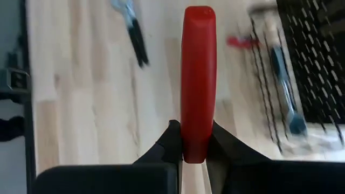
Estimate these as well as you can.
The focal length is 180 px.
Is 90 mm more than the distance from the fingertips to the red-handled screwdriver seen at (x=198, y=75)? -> Yes.
